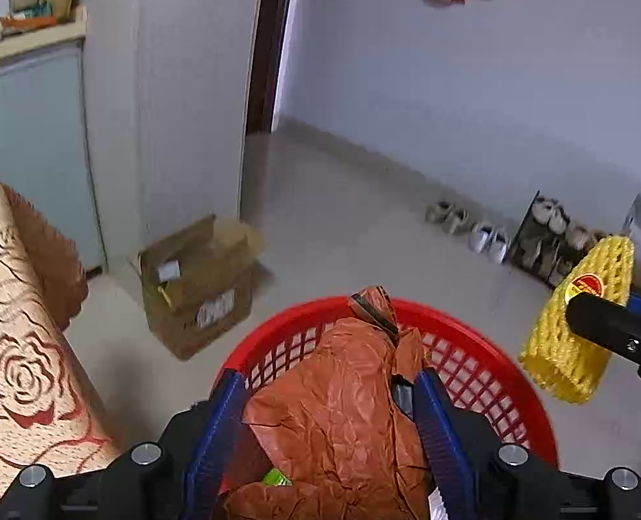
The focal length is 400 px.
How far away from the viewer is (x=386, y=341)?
12.9cm

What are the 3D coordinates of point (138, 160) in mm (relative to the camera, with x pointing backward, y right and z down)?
(-785, -392, -218)

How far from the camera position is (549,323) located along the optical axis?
15.7 centimetres

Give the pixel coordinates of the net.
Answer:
(558, 346)

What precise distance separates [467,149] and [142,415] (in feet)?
5.582

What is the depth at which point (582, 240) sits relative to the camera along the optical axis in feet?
4.420

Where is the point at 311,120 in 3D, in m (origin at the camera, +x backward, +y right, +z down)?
(-2.241, -0.056, -0.816)

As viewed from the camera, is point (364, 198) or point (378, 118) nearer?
point (364, 198)

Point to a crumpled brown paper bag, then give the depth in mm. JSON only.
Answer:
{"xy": [346, 433], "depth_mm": 106}

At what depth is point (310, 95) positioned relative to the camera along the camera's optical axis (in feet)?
7.090

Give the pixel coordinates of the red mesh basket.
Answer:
[482,368]

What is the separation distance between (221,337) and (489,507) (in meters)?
1.072

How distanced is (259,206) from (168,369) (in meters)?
0.852

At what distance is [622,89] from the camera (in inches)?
45.98

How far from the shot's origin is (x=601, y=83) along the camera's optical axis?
1219 millimetres

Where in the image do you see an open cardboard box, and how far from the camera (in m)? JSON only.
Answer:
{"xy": [197, 292], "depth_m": 0.916}

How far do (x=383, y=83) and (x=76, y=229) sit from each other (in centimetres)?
155.5

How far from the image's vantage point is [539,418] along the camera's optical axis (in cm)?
21.5

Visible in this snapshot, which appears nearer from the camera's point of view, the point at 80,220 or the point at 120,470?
the point at 120,470

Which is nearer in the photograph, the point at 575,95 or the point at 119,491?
the point at 119,491

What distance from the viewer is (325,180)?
190.7cm
